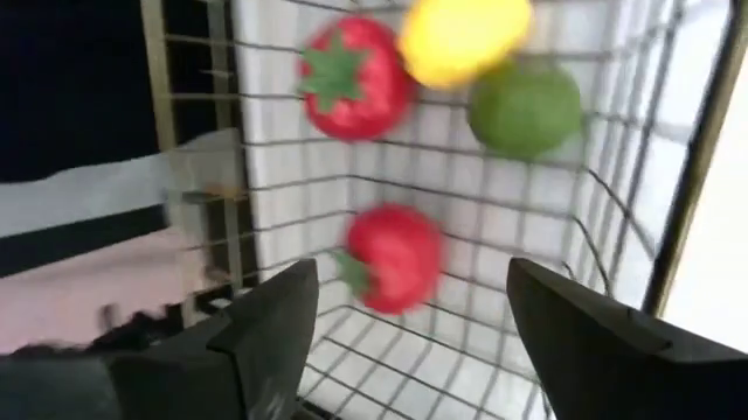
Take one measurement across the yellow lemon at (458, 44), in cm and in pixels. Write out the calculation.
Real span ≈ 6.0 cm
Endpoints: (399, 44), (519, 44)
Apparent span = 519 − 399 = 120 px
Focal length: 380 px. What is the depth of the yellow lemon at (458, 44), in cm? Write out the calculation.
Depth = focal length × real span ÷ apparent span = 380 × 6.0 ÷ 120 = 19.0 cm
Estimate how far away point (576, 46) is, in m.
0.199
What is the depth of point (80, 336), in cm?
143.8
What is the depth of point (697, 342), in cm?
6.1
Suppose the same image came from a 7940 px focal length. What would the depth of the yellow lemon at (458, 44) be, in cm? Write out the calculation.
Depth = focal length × real span ÷ apparent span = 7940 × 6.0 ÷ 120 = 397.0 cm
